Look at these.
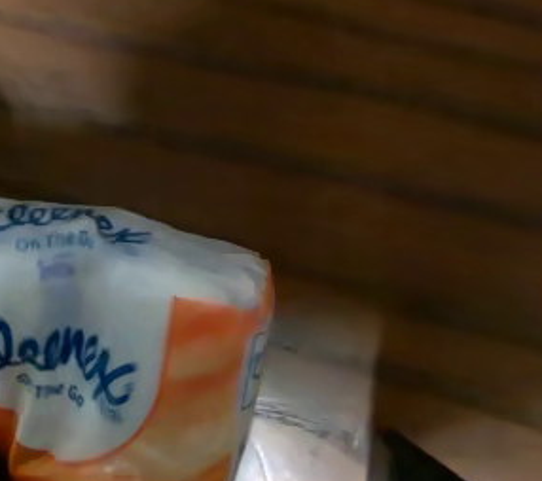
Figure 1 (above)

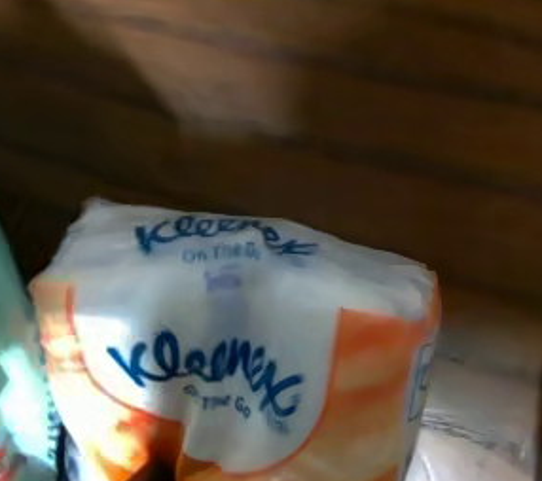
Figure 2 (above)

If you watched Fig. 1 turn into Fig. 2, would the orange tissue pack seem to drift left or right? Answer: right
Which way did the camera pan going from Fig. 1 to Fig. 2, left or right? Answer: left
